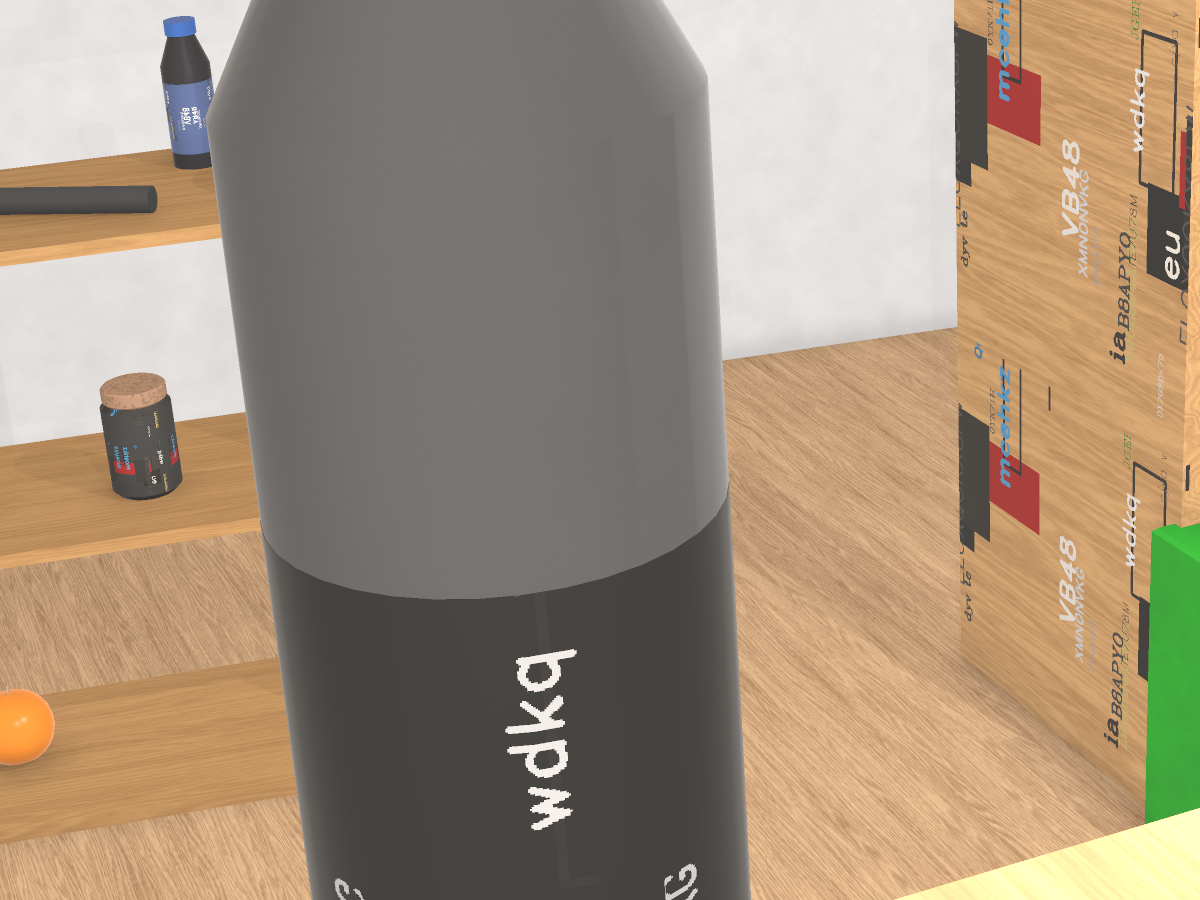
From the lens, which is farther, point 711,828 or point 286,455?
point 711,828

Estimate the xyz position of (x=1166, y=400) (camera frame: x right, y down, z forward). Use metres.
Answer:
(0.487, -0.043, 2.085)

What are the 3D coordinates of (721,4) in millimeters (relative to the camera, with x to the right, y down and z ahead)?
(161, -589, 3207)

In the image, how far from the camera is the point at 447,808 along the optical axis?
0.434m

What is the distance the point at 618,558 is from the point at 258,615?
2384mm

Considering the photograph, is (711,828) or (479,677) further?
(711,828)

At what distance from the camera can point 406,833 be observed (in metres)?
0.439

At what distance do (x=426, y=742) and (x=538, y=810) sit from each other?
24mm

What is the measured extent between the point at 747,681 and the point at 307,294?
85.39 inches

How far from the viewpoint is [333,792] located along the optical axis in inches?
17.64

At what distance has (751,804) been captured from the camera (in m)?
2.322

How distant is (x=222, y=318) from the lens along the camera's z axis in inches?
126.88

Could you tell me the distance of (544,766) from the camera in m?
0.430

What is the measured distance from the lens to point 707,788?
1.487 ft

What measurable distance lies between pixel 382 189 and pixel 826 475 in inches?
104.20

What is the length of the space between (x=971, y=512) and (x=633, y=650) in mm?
2074

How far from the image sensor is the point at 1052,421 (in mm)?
2276

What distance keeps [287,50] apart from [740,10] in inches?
113.19

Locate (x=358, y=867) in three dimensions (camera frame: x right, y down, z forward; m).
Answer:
(-0.045, 0.077, 0.450)

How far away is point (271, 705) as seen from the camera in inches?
100.03
